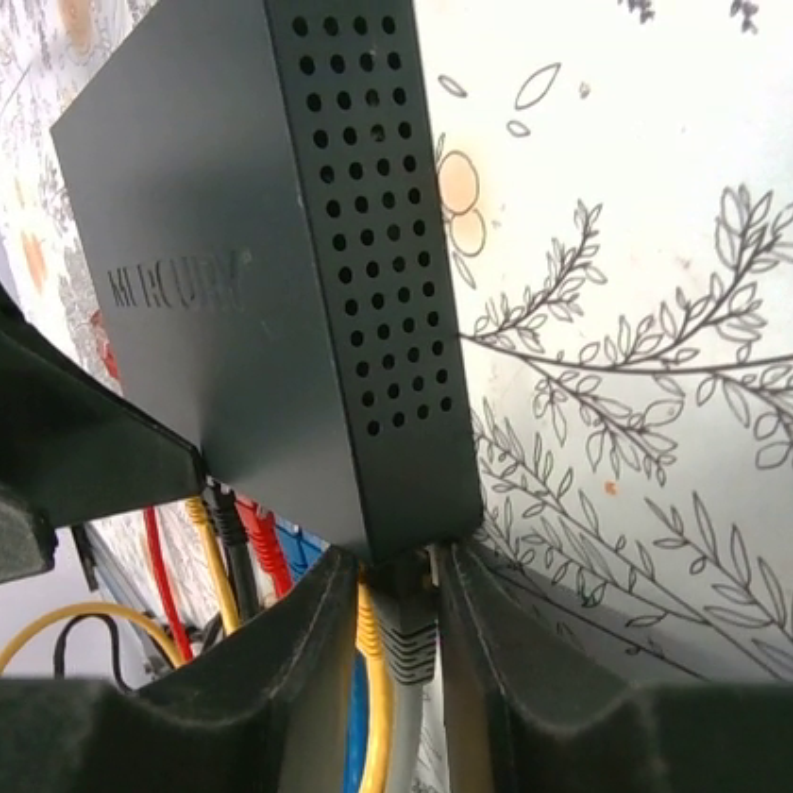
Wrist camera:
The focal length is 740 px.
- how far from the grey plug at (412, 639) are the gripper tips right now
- I estimate 0.7 inches.
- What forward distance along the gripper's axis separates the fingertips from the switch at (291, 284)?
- 0.7 inches forward.
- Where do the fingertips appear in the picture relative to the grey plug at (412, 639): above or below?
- The fingertips appear above the grey plug at (412, 639) in the picture.
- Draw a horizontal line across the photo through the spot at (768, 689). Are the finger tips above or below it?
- The finger tips appear above the spot at (768, 689) in the photo.
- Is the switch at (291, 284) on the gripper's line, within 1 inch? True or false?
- false
